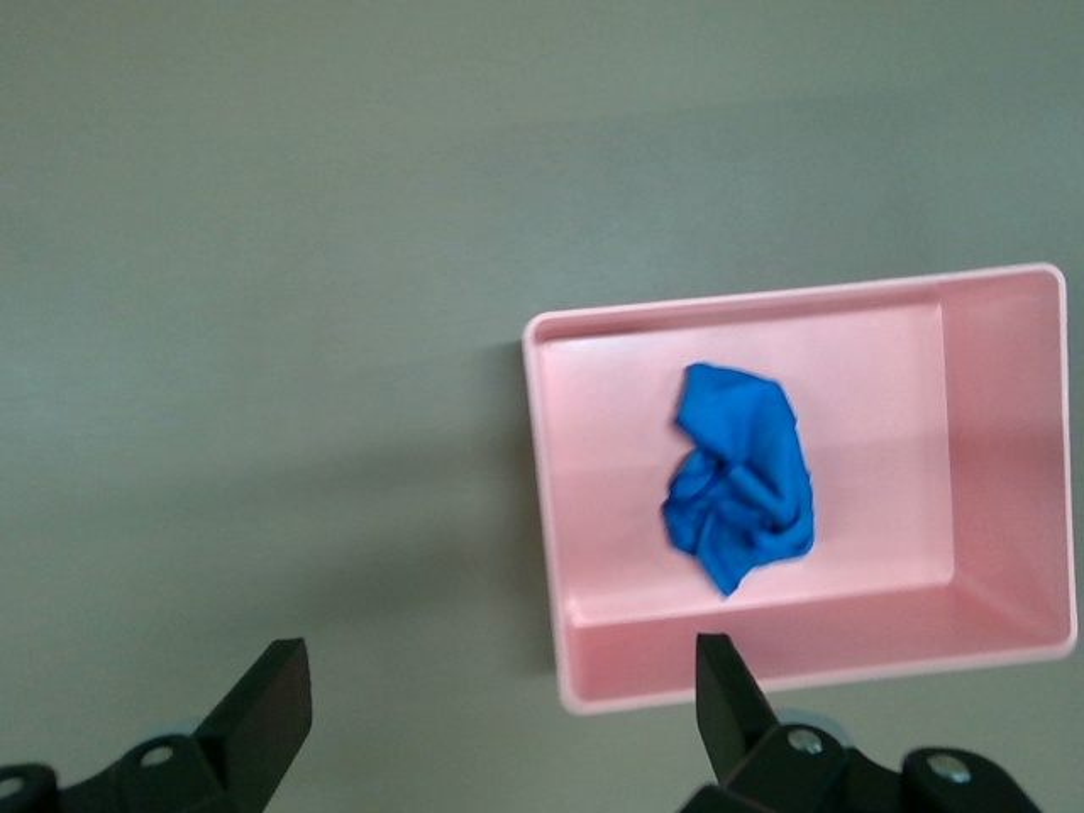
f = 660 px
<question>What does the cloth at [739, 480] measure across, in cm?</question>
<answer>9.1 cm</answer>
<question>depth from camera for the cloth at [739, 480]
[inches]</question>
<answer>17.3 in</answer>
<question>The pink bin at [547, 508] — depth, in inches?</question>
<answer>15.7 in</answer>
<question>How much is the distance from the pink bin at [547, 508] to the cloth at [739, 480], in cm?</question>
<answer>13.5 cm</answer>
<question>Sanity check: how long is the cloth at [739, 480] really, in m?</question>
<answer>0.158 m</answer>
